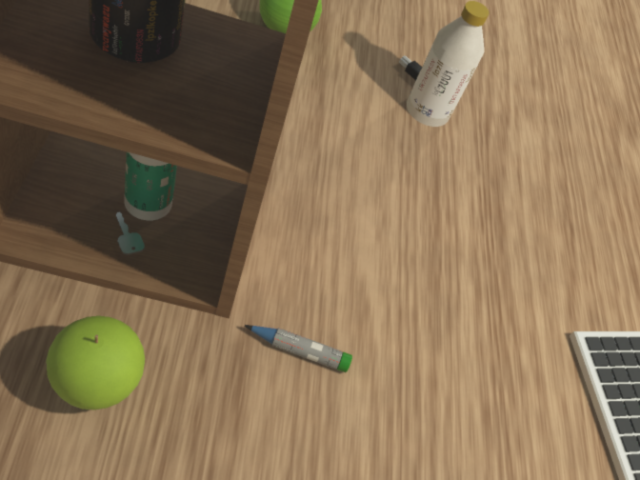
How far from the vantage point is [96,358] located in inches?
23.77

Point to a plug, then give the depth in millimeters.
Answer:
(410, 67), 1012 millimeters

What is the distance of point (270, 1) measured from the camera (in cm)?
95.3

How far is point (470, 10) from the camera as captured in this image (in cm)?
85.5

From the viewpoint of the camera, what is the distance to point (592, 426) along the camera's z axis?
760 mm

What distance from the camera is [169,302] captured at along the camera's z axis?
72.7cm

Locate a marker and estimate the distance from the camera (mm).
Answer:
(304, 347), 715 mm

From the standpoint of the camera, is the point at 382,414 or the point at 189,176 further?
the point at 189,176

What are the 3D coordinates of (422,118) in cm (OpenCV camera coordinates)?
(13.4, -15.9, 96.4)

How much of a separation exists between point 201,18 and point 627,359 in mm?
569

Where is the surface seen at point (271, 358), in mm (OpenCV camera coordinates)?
(-46, 115, 720)

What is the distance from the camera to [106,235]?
74.0 cm

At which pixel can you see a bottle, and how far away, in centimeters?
[449, 67], 89.3 centimeters

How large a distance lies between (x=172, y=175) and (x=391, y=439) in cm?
33.0

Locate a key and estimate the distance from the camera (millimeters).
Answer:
(129, 239), 741 millimeters

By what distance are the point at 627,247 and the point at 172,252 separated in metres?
0.569

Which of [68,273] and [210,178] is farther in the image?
[210,178]

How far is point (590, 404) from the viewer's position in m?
0.775

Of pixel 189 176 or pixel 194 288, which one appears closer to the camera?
pixel 194 288

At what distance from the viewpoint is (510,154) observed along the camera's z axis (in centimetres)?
97.7

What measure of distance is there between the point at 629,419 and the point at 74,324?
0.556 m
